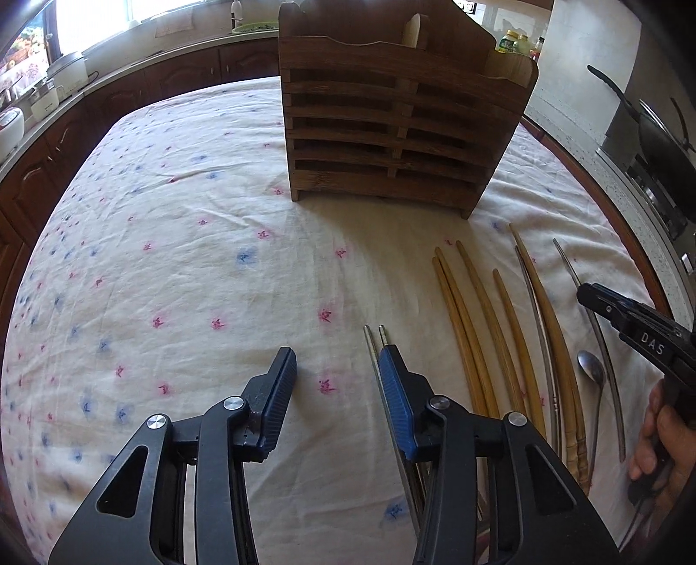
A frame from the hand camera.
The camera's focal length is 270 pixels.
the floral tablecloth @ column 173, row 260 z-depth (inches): 5.9
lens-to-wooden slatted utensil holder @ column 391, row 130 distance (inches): 5.4
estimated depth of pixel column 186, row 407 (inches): 4.2
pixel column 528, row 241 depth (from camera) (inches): 7.4
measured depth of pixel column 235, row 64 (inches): 31.2
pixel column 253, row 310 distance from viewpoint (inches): 5.5
